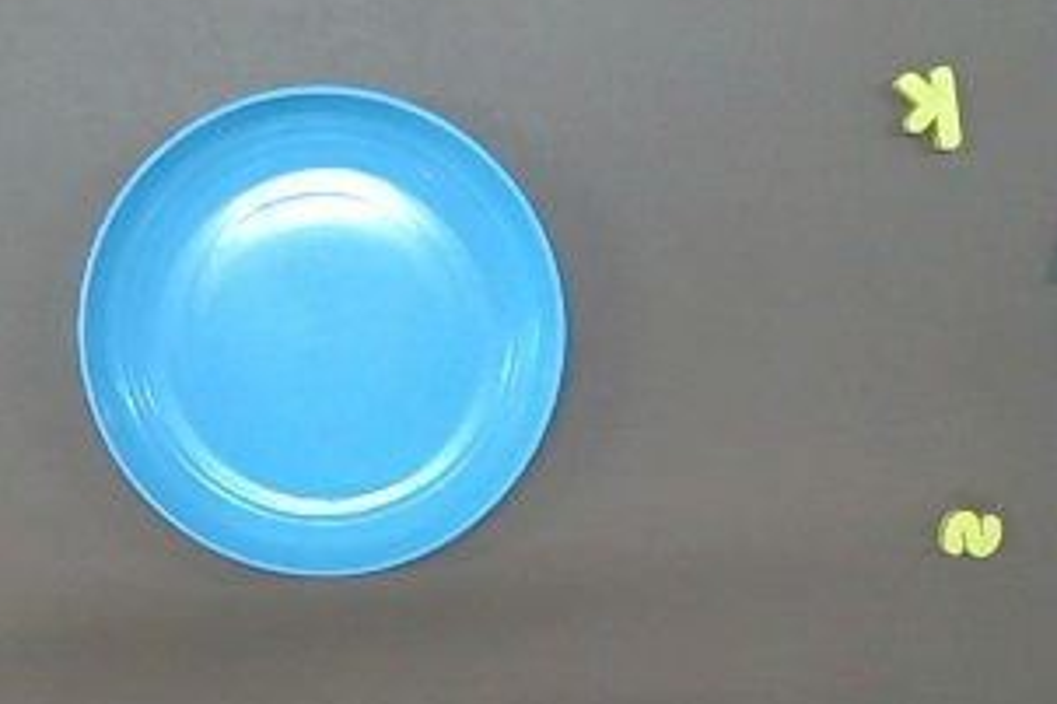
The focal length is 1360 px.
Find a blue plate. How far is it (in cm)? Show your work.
Position in the image: (320, 327)
Edge pixels: (323, 89), (323, 576)
Apparent size = 576 - 89 = 487 px
Actual size: about 19.7 cm
Depth = focal length * actual size / apparent size = 1360 * 19.7 / 487 = 55.0 cm
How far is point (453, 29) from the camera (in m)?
0.551
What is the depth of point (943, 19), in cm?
55.1
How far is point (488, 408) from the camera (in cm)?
56.6
